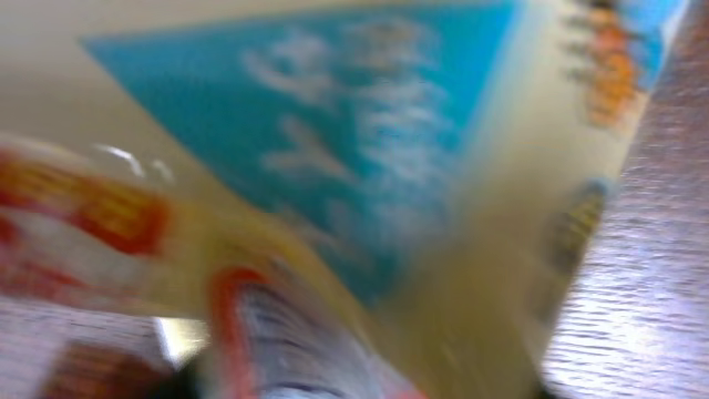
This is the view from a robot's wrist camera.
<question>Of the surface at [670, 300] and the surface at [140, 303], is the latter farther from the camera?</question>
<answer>Yes</answer>
